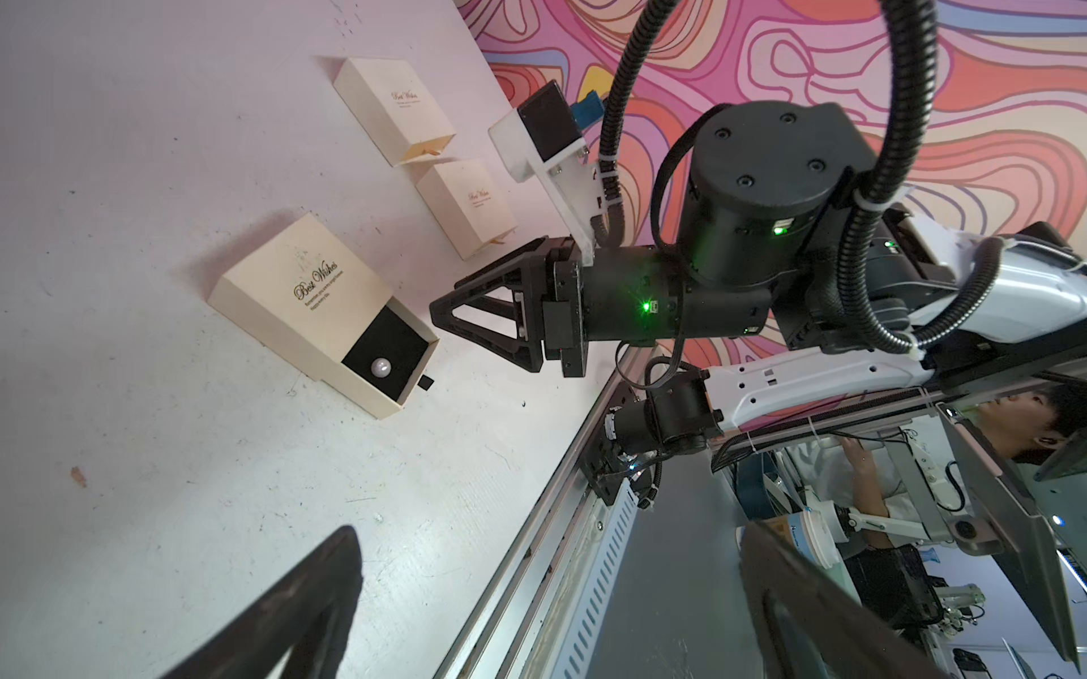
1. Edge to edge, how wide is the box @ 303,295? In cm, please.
Something like 8.3 centimeters.
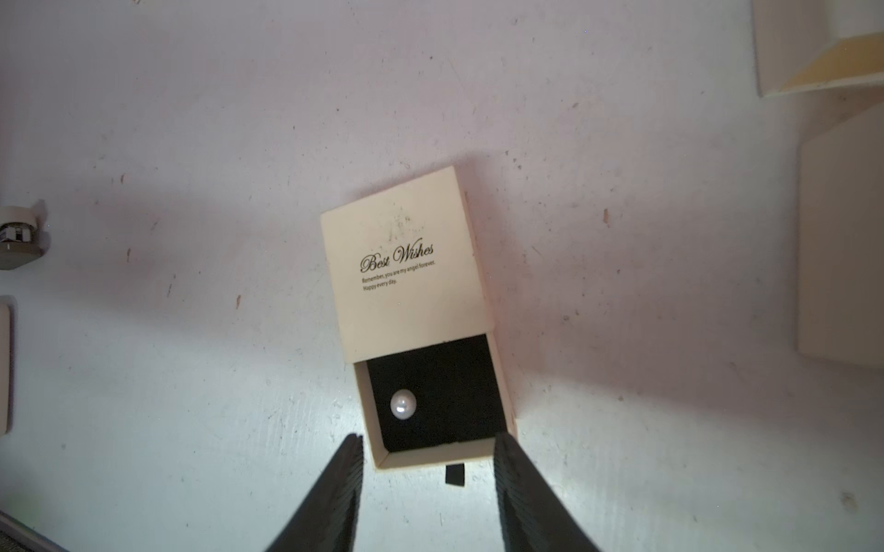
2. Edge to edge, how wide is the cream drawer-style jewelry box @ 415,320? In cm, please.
Something like 8.0 centimeters.
